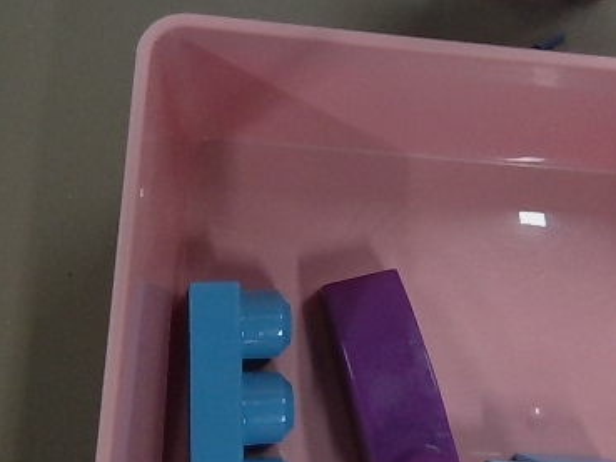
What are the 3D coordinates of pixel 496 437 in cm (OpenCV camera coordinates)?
(7.9, 8.6, 32.4)

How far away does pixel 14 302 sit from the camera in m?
0.319

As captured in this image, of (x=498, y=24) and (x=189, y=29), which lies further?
(x=498, y=24)

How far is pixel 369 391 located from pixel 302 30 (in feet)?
0.437

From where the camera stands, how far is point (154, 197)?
256mm

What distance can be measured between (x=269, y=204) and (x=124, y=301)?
122 mm

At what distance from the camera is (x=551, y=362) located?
331 mm

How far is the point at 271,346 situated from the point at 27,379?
10.1 cm

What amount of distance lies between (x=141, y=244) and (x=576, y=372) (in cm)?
19.8

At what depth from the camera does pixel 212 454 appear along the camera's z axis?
28.3 centimetres

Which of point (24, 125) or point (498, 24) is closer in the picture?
point (24, 125)

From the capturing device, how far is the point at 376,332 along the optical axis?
0.976 ft

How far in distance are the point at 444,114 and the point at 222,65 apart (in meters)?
0.087

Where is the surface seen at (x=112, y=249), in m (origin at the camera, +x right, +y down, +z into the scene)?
(-0.082, 0.008, 0.326)

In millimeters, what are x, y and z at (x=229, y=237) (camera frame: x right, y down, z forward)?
(-33, 3, 329)

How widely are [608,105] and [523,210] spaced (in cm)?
7.5

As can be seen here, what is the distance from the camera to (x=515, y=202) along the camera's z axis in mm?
342

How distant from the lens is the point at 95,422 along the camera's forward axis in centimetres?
31.5

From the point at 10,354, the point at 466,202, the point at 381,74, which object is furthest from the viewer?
the point at 466,202

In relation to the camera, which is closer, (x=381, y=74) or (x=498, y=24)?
(x=381, y=74)

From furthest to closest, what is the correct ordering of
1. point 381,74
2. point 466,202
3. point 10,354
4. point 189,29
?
point 466,202 > point 10,354 > point 381,74 > point 189,29

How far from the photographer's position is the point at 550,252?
1.113ft

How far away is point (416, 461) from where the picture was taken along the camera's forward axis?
0.269 meters
